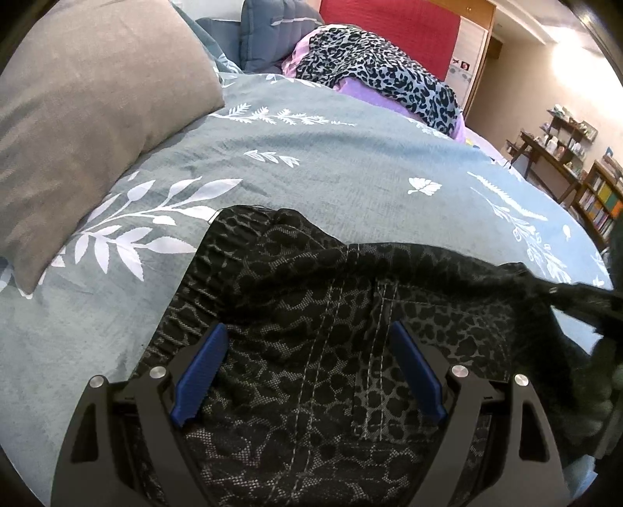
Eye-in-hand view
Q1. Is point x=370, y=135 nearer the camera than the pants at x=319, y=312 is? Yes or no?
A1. No.

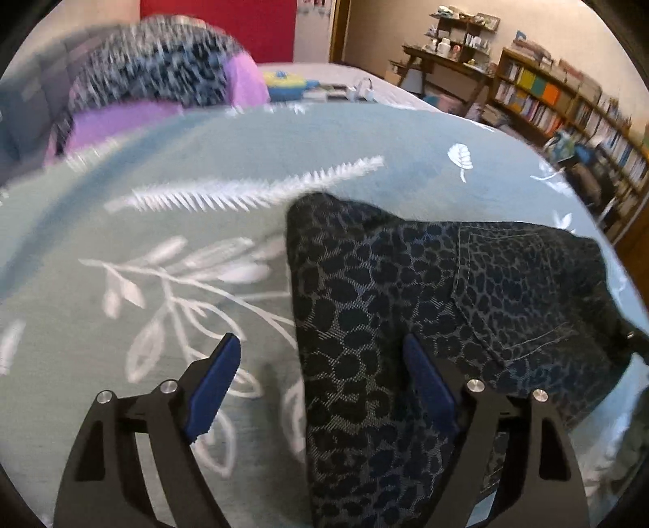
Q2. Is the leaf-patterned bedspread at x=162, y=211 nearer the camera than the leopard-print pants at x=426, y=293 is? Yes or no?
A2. No.

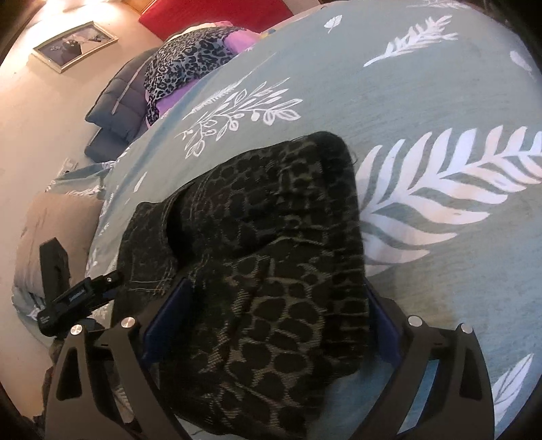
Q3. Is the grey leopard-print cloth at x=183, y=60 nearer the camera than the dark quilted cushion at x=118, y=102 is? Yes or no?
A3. Yes.

